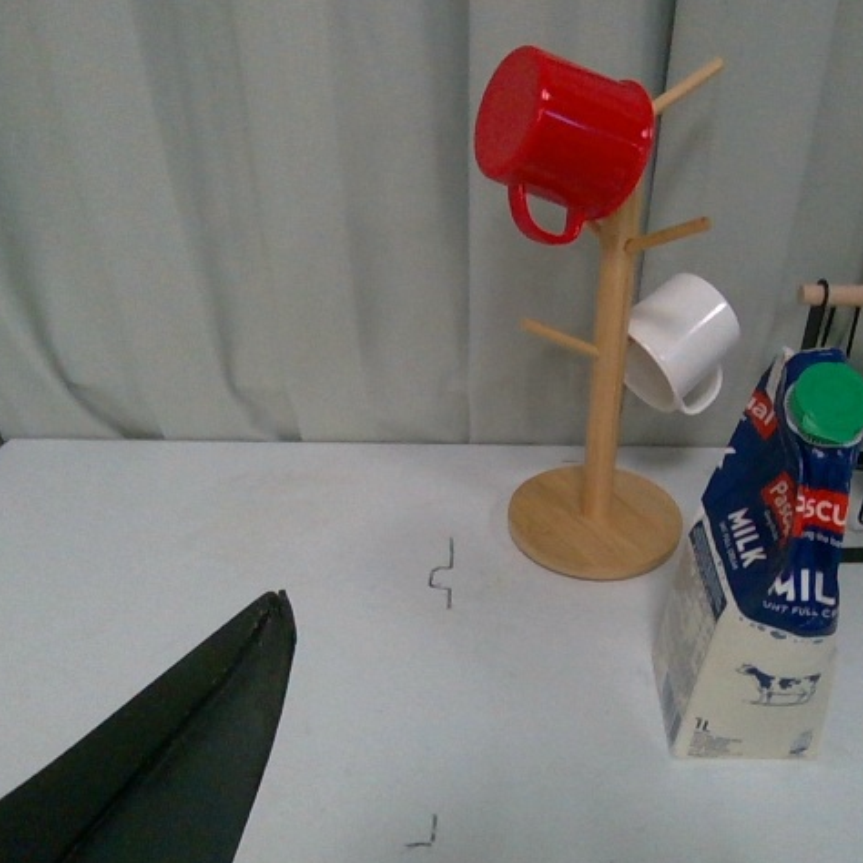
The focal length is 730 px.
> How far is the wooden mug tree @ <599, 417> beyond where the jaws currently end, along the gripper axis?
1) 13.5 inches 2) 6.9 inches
1
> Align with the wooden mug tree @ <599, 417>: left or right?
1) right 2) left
1
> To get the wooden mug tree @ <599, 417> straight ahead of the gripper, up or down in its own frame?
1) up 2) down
2
